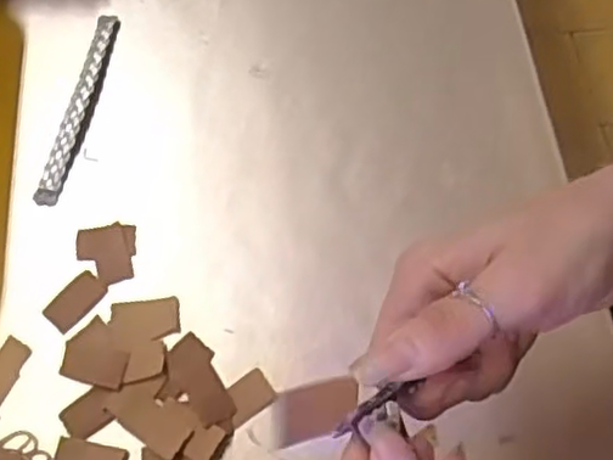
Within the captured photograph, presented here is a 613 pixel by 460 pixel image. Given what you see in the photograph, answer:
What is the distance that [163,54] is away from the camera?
1.604ft

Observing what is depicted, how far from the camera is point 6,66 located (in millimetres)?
504

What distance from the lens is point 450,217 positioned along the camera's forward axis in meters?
0.44

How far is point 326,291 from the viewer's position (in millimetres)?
429

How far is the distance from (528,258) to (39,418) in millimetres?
273

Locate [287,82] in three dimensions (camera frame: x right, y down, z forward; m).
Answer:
(-0.012, -0.096, 0.479)

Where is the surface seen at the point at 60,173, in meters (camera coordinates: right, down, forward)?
(-0.149, -0.035, 0.456)

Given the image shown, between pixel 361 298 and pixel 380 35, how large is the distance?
173 mm

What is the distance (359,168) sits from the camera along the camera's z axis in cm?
45.5

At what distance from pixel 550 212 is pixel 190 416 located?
0.719 ft

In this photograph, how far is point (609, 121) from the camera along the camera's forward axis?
4.158ft

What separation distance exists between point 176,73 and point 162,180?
77 millimetres

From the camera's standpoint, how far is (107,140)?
46.5 cm

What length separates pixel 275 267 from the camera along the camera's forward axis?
1.422 feet

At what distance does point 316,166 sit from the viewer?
0.46 metres

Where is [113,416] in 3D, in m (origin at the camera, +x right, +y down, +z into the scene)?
(-0.100, 0.094, 0.403)
